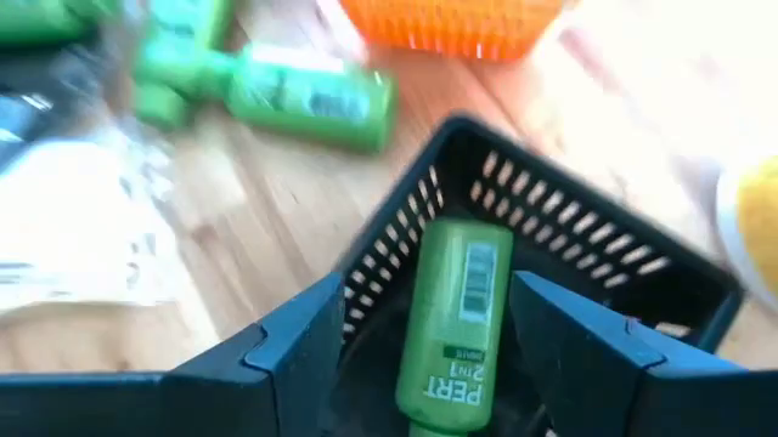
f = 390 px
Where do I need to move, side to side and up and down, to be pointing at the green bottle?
10 millimeters to the right, 35 millimeters down

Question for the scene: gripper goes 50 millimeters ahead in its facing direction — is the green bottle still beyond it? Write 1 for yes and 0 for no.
0

